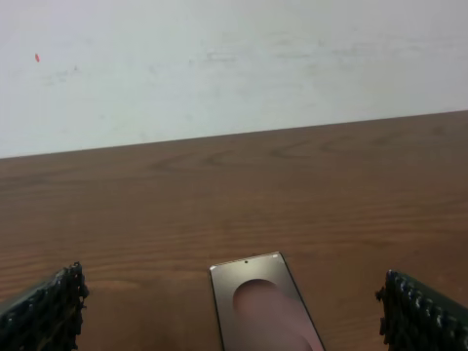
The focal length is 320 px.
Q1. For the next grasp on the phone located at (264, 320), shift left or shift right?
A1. right

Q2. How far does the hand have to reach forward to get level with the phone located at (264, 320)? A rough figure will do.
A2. 12 cm

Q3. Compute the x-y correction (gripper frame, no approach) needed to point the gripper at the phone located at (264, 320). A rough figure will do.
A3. 2 cm right / 16 cm down

